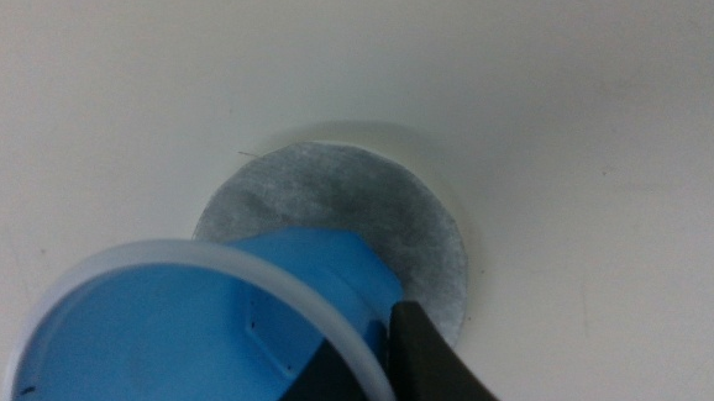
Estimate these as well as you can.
camera depth of the spot at pixel [182, 26]	17.8 cm.
depth reading for the grey disc near [361, 219]	17.3 cm.
depth of the empty cup near [200, 336]	17.3 cm.
3D dist the grey disc near [361, 219] to the empty cup near [200, 336]	6.2 cm.
the spot at pixel [460, 334] distance to camera	17.7 cm.
